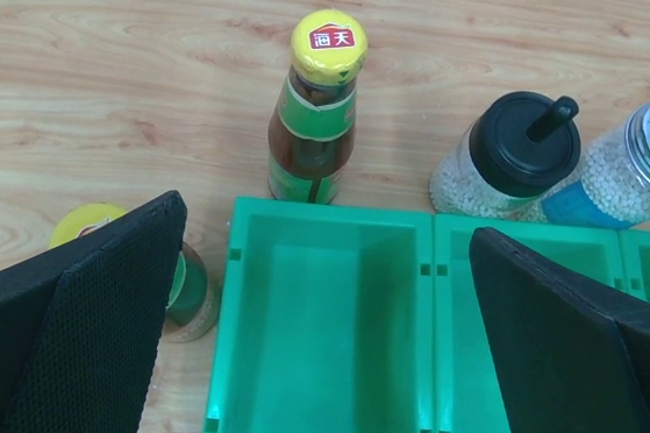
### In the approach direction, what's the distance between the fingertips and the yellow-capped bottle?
Around 3.9 inches

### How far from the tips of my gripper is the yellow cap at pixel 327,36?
Around 3.9 inches

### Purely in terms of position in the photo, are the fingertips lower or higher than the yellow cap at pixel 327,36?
Lower

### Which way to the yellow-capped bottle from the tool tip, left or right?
Left

